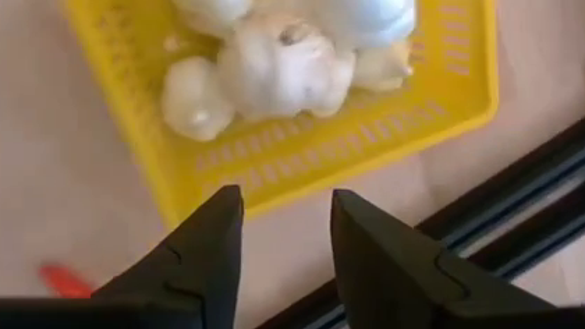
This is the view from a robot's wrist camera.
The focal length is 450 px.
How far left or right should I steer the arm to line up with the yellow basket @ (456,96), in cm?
About 8.8cm right, I think.

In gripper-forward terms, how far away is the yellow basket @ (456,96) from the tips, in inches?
4.4in ahead.

